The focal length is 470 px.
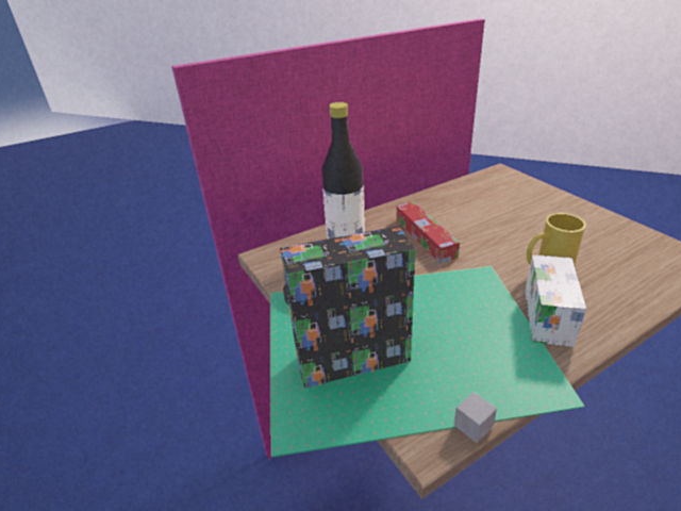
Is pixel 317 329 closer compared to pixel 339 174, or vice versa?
pixel 317 329

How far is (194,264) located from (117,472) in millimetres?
1168

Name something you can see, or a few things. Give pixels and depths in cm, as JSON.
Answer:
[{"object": "block", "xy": [475, 416], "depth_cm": 58.7}, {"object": "bottle", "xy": [342, 179], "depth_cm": 84.6}, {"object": "box", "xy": [554, 301], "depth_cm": 69.3}]

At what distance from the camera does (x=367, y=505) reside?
142.7 centimetres

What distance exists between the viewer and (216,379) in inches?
73.79

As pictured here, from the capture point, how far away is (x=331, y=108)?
80.3 centimetres

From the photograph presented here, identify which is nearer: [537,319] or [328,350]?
[328,350]

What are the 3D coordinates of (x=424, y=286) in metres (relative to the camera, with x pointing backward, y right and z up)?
(-0.865, 0.153, -0.057)

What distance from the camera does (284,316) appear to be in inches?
32.26

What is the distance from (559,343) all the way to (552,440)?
1035 mm

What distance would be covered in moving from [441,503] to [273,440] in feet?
3.34

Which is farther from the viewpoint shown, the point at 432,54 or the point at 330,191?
the point at 432,54

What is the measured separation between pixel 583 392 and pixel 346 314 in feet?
4.79

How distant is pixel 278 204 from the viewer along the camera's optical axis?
44.70 inches

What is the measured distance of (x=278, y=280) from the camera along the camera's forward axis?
2.987 feet

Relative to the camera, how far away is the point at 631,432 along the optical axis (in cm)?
156.3

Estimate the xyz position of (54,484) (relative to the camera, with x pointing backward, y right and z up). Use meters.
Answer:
(-1.554, -0.911, -0.731)

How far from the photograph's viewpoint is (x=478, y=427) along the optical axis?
1.903ft
